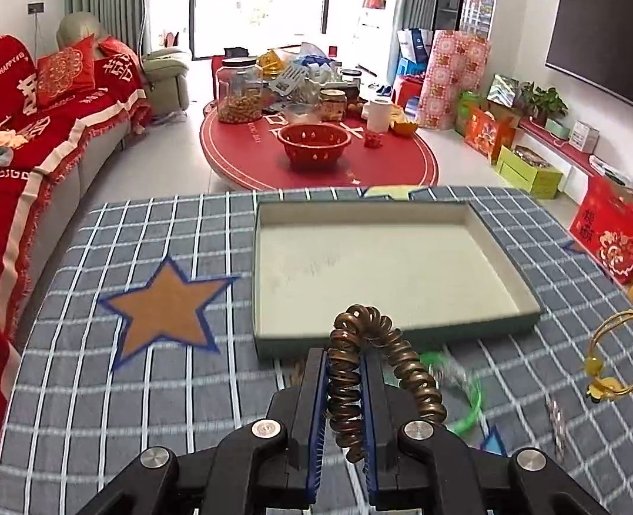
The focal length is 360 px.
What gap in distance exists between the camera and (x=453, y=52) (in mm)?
2180

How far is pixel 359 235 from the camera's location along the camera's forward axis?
1.495ft

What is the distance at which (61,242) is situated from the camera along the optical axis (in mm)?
1238

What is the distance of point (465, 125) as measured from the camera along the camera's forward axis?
238.1 cm

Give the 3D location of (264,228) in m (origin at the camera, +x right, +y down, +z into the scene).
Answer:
(-0.067, -0.037, 0.459)

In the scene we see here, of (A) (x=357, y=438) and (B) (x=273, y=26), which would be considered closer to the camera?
(A) (x=357, y=438)

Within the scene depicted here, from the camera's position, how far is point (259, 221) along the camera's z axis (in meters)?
0.450

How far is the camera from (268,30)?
3.981 m

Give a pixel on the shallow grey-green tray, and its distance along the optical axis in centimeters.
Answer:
(512, 329), 33.0 centimeters

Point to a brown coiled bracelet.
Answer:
(388, 370)

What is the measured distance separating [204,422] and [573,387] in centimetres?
34.7

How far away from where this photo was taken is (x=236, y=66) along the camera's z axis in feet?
3.454

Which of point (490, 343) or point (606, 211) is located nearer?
point (490, 343)

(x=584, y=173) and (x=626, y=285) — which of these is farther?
(x=584, y=173)

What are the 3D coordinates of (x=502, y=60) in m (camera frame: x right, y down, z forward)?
(1.398, -1.538, 2.228)

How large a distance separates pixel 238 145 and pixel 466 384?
2.957 ft

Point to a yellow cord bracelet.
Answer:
(620, 358)

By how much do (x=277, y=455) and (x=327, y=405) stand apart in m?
0.037

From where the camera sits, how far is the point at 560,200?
1774 mm

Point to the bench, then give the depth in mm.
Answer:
[64, 394], 259 mm

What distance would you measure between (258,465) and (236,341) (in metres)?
0.267
